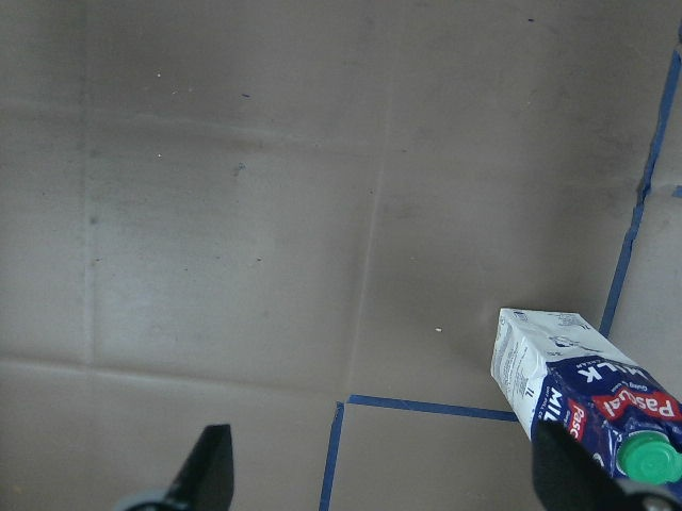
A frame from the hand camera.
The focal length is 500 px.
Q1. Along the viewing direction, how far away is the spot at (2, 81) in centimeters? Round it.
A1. ~41 cm

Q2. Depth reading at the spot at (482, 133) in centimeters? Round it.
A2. ~42 cm

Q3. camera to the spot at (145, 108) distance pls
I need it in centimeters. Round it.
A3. ~41 cm

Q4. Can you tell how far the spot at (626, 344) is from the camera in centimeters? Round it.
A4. ~47 cm

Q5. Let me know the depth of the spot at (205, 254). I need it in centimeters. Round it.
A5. ~44 cm

